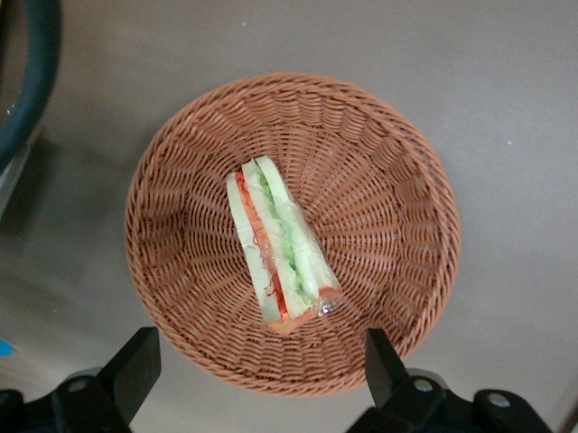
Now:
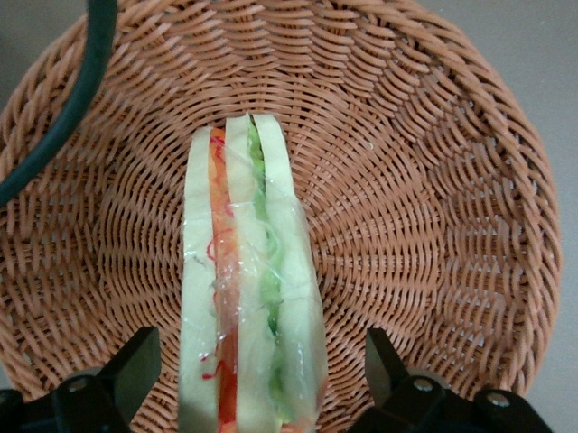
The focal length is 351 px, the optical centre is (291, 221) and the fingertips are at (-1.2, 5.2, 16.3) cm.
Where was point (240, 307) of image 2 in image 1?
[276, 262]
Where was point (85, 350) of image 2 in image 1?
[176, 286]
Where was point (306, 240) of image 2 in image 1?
[301, 222]
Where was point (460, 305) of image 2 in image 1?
[408, 271]
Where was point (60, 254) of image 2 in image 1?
[162, 231]
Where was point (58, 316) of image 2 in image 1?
[164, 266]
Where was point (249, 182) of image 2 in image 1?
[264, 200]
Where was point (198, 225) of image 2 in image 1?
[244, 230]
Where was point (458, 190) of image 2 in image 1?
[409, 202]
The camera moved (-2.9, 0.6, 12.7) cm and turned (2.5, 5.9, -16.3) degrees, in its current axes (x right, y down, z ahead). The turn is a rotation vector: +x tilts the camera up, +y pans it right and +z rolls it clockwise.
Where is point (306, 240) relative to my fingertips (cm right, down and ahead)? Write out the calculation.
Same point in image 1: (301, 222)
Lens distortion: small
Corrected for the turn = (301, 222) rotated by (-2.5, -5.9, 16.3) degrees = (262, 235)
Disparity in x = 262 - 306 = -44 px
Pixels from centre = 262 - 291 = -29 px
Depth = (focal length × move right - pixels from centre × move ahead) / disparity = (351 × (-2.9) - (-29) × 12.7) / (-44) = (-1017.9 - (-368.3)) / (-44) = -649.6 / (-44) = 14.8 cm
Right of the camera = (x - centre x) × depth / focal length = (306 - 291) × 14.8 / 351 = 0.6 cm
Down from the camera = (y - centre y) × depth / focal length = (240 - 221) × 14.8 / 351 = 0.8 cm
Offset = (right, down, depth) - fingertips = (0.6, 0.8, 14.8) - (-1.2, 5.2, 16.3) = (1.8, -4.4, -1.5) cm
If I closed now, would that point be between the fingertips? no
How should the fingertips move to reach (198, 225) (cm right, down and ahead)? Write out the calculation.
Same point in image 1: (244, 230)
Lens distortion: small
Corrected for the turn = (244, 230) rotated by (-2.5, -5.9, 16.3) degrees = (204, 226)
Disparity in x = 204 - 198 = 6 px, too small to triangulate
Depth ≈ 14.4 cm
Right of the camera = (x - centre x) × depth / focal length = (198 - 291) × 14.4 / 351 = -3.8 cm
Down from the camera = (y - centre y) × depth / focal length = (225 - 221) × 14.4 / 351 = 0.2 cm
Offset = (right, down, depth) - fingertips = (-3.8, 0.2, 14.4) - (-1.2, 5.2, 16.3) = (-2.6, -5.0, -1.9) cm
If I closed now, would that point be between the fingertips? no
